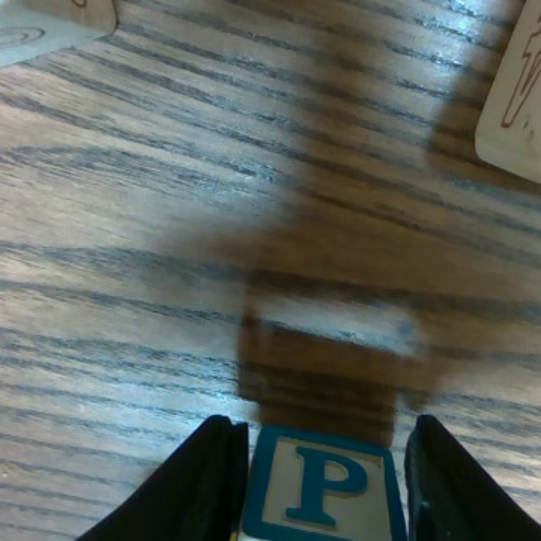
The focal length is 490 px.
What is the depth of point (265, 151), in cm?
8.9
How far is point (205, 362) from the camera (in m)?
0.10
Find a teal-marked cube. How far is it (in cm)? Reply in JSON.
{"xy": [323, 486], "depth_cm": 9.3}
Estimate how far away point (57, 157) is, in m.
0.09
